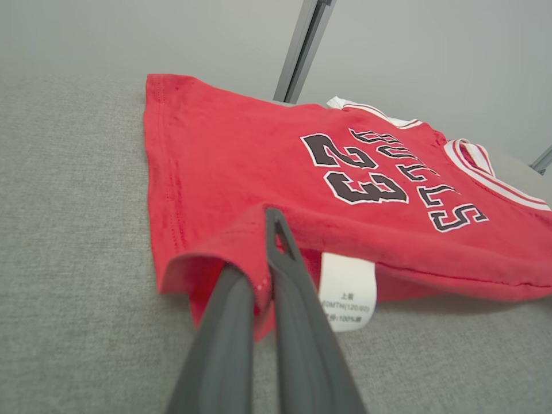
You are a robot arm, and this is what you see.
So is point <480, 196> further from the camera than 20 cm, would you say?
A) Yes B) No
A
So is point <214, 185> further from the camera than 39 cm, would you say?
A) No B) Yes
A
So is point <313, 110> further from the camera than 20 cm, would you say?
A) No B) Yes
B
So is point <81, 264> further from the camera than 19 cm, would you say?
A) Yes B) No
B
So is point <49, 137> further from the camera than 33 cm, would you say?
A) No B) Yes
A
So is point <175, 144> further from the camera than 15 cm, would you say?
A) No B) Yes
B
